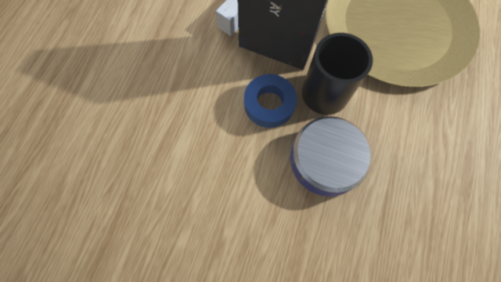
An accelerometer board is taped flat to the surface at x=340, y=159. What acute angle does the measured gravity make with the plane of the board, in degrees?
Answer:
90°
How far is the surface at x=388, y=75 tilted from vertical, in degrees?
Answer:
70°
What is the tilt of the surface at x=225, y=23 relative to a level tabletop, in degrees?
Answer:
89°
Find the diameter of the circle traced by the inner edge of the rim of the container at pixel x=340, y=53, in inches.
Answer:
2 inches
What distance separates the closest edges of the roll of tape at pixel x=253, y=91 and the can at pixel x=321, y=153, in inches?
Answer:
1 inch
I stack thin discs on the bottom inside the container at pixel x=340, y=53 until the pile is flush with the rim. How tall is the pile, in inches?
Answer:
3 inches
